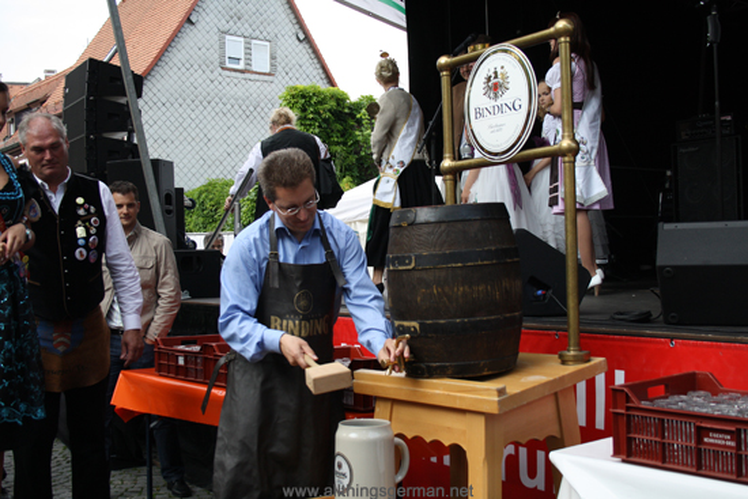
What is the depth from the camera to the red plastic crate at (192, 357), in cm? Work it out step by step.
Opposite edges: (154, 349), (229, 349)
Physical span across the line of sight ≈ 36.1 cm
Apparent span = 229 − 154 = 75 px
Focal length ≈ 640 px
Depth = focal length × physical span / apparent span = 640 × 36.1 / 75 = 308.1 cm
